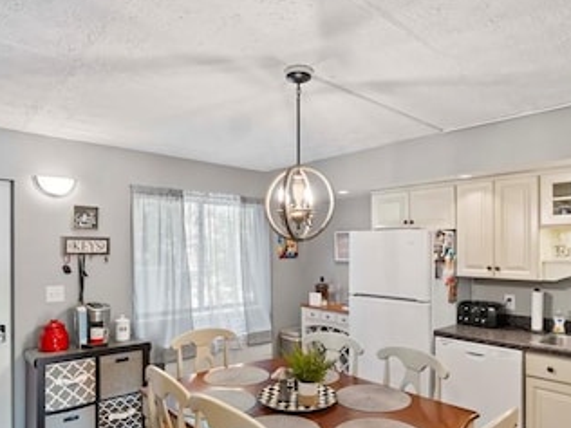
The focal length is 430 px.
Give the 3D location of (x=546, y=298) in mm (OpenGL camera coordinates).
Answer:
(1938, -638, -3065)

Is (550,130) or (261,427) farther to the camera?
(550,130)

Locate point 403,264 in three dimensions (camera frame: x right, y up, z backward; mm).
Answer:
(944, -412, -3324)

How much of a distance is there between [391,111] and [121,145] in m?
2.26

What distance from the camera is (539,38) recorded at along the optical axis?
6.39ft

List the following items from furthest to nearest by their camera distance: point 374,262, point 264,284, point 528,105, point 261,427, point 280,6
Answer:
point 264,284
point 374,262
point 528,105
point 280,6
point 261,427

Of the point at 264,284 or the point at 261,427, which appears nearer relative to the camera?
the point at 261,427

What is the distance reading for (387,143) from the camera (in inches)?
152

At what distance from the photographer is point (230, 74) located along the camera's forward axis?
2.34 metres

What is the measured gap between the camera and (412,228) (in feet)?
11.4

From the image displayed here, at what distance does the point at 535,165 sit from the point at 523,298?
1044mm

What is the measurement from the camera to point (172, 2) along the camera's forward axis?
169 cm

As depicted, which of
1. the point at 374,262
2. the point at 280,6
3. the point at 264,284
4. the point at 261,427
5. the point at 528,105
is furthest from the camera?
the point at 264,284

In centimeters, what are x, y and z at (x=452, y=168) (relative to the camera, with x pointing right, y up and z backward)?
(135, 35, -342)

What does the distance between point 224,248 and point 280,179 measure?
2255 mm

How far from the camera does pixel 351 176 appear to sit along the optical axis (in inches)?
167

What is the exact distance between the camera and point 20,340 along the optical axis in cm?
324

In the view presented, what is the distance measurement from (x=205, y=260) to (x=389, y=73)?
2.65m

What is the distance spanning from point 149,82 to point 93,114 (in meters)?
0.75

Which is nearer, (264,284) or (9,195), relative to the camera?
(9,195)

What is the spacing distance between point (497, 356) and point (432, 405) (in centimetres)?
101

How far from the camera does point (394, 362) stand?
3345 millimetres

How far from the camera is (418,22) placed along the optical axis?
182cm
